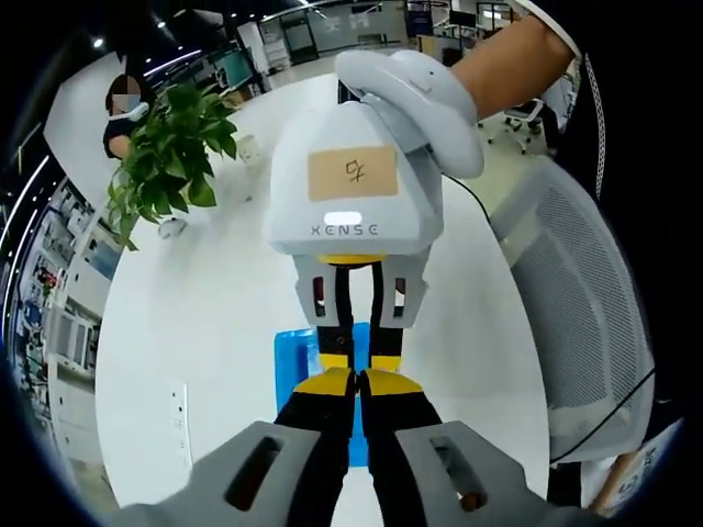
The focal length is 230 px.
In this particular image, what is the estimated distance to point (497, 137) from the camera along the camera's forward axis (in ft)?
5.342

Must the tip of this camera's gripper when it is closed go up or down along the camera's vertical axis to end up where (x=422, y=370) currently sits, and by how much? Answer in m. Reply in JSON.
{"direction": "down", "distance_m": 0.077}

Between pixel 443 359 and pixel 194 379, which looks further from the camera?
pixel 194 379

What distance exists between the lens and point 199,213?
1.742 ft

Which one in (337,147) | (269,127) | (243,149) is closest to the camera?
(337,147)

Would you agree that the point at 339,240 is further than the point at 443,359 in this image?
No

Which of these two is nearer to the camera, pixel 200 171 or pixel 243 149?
pixel 200 171

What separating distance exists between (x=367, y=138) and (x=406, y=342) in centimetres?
27.3

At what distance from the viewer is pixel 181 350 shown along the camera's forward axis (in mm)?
331

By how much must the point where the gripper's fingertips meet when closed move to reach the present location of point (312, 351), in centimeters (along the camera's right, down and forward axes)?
(-6.4, 6.2, 18.4)

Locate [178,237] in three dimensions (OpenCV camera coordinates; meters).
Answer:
(-0.494, -0.074, 0.503)

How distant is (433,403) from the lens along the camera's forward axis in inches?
9.47

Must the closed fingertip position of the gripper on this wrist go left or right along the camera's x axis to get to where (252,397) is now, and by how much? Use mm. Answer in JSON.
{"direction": "left", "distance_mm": 158}

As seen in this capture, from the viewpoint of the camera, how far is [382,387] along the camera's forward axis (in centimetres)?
8.8

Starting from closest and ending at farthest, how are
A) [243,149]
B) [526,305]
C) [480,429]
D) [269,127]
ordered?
[480,429] → [526,305] → [243,149] → [269,127]

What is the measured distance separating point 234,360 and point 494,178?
5.859ft

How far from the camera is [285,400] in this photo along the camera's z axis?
234 millimetres

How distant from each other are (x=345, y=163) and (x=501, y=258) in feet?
1.148

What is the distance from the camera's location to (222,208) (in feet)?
1.692

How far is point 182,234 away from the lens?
1.659ft

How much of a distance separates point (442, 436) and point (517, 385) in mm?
283

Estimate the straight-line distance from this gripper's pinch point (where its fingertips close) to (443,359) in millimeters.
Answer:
197

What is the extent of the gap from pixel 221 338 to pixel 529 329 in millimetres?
488

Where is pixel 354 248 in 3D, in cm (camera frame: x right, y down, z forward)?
(-0.1, -0.5, 6.9)

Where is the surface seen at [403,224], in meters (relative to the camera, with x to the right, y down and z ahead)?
(0.013, -0.011, 0.063)

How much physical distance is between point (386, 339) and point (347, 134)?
0.411 ft

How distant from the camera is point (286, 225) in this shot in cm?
6.7
